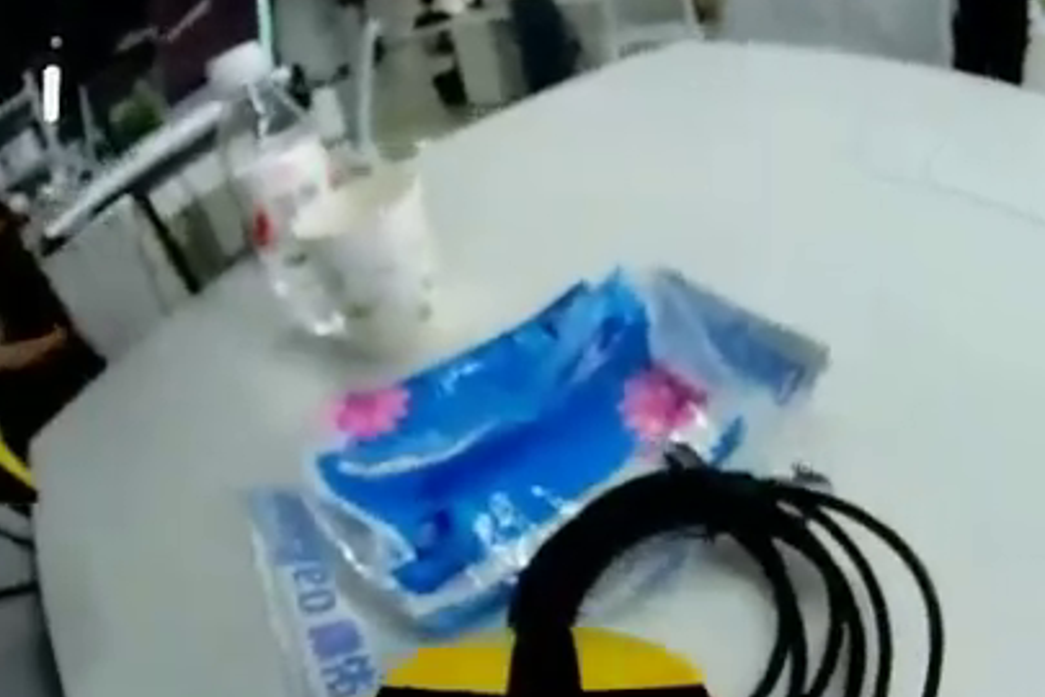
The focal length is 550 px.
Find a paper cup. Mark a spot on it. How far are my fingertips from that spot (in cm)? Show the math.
Where the fingertips would meet: at (570, 611), depth ≈ 12.8 cm
Paper cup: at (365, 233), depth ≈ 22.5 cm
Ahead = object depth - fingertip depth = 22.5 - 12.8 = 9.7 cm
Right of the fingertips ≈ -8.0 cm
Down from the fingertips ≈ -12.2 cm
Total distance = √(ahead² + right² + down²) = √(9.7² + (-8.0)² + (-12.2)²) = 17.5 cm
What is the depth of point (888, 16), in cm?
65.8
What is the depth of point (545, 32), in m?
2.926
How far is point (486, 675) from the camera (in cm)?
8.5
